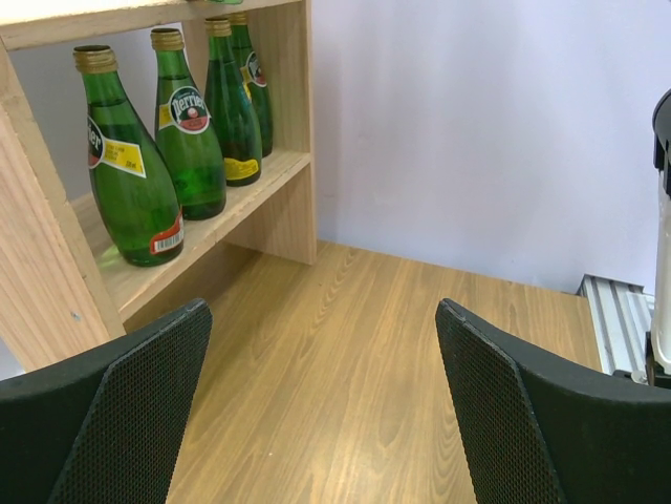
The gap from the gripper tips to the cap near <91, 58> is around 28.1 cm.
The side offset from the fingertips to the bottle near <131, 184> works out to 16.6 cm left.
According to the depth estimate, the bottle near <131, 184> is 33.9 cm from the camera.
